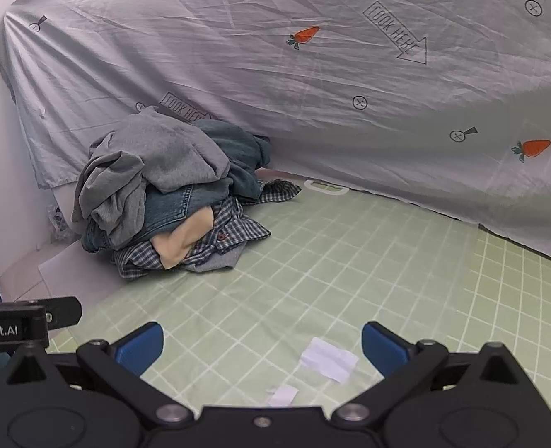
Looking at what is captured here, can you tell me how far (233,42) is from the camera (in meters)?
0.576

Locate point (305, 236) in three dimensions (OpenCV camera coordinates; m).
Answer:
(0.049, 0.020, 0.504)

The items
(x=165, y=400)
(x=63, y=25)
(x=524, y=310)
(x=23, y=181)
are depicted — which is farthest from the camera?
(x=23, y=181)

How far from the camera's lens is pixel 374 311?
0.358 m

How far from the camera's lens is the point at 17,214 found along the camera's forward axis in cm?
50.9

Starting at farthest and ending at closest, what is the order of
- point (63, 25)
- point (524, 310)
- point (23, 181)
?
point (23, 181), point (63, 25), point (524, 310)

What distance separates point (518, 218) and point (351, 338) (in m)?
0.382

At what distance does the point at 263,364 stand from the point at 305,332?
0.063 m

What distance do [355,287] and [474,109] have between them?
351mm

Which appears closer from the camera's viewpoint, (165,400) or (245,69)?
(165,400)

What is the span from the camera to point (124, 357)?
0.085m

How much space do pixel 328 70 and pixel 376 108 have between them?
0.119 metres

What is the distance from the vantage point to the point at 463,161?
462 millimetres

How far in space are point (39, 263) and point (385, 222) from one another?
2.292ft

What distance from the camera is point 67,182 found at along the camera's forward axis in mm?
523

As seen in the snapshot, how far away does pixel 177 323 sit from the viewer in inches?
14.44

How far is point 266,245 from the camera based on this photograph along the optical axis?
1.615ft

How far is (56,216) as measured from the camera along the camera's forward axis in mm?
557

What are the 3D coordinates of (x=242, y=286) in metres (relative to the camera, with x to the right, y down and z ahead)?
(-0.046, 0.086, 0.419)

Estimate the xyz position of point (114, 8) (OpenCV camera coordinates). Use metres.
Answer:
(-0.336, -0.475, 0.475)

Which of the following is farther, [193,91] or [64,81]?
[193,91]

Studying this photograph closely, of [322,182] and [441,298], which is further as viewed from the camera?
[322,182]

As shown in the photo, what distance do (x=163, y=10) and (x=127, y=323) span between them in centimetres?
63.2
